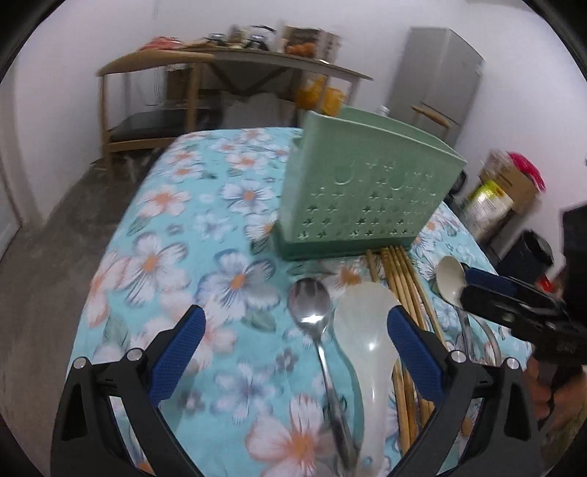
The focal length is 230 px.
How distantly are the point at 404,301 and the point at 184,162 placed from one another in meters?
0.36

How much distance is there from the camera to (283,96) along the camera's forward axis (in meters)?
1.57

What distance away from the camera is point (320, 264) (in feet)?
0.73

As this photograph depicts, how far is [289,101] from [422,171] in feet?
4.89

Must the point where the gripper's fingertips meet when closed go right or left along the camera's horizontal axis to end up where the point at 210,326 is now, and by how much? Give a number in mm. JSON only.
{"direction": "left", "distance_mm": 64}

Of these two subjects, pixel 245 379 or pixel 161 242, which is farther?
pixel 161 242

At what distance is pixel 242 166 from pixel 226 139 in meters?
0.10

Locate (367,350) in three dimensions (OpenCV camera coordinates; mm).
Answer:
(61, 85, 167)

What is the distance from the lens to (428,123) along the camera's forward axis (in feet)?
5.04

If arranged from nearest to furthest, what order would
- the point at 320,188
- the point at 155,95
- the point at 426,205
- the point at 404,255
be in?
the point at 320,188
the point at 426,205
the point at 404,255
the point at 155,95

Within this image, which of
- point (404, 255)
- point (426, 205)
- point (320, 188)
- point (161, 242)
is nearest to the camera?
point (320, 188)

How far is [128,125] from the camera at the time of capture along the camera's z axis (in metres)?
0.66

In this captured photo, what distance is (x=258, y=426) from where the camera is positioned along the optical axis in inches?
4.50

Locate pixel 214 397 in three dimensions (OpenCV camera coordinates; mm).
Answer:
(-54, 102, 122)

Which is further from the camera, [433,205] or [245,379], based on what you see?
[433,205]

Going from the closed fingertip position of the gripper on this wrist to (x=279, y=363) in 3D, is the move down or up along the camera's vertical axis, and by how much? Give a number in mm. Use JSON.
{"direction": "down", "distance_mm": 50}

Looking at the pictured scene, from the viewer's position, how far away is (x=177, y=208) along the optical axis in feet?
0.77

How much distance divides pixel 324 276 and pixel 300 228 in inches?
2.05

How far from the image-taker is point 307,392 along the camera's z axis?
0.14m

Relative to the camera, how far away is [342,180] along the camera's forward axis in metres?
0.17

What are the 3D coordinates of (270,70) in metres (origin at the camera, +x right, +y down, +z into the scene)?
(-0.186, -1.409, 1.391)

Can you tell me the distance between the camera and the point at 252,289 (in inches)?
7.50

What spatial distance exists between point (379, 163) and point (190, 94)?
68.5 centimetres

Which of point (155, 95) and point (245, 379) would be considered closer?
point (245, 379)

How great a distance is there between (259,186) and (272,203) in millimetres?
40

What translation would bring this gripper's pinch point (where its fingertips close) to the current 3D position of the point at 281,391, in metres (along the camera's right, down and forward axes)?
(-0.008, 0.067, 0.005)

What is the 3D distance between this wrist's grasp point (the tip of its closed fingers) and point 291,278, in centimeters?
7.6
